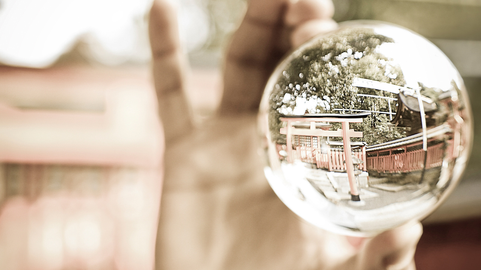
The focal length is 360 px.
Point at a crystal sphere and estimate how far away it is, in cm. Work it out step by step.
Pixel: (365, 128)
Edges: (290, 208), (439, 49)
Size in pixels = √((439 - 290)² + (208 - 49)²) = 218 px
True size ≈ 8.0 cm
Distance from the camera = focal length · true size / size in pixels = 360 · 8.0 / 218 = 13.2 cm
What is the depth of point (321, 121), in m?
0.128
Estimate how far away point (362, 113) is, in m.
0.125
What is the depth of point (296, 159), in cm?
13.5
